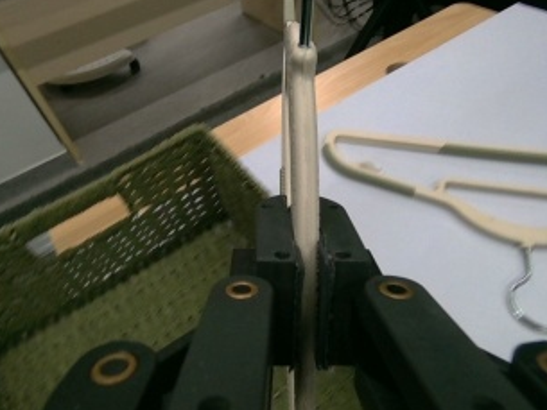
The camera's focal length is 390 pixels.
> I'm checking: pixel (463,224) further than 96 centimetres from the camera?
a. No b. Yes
a
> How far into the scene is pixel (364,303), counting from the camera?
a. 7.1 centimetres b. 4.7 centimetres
a
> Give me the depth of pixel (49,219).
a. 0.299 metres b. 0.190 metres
a
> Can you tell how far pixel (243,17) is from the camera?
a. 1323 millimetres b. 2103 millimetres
b
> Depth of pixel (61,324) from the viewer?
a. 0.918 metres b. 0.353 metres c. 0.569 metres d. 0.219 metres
b
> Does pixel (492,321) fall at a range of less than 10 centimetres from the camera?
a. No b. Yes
a
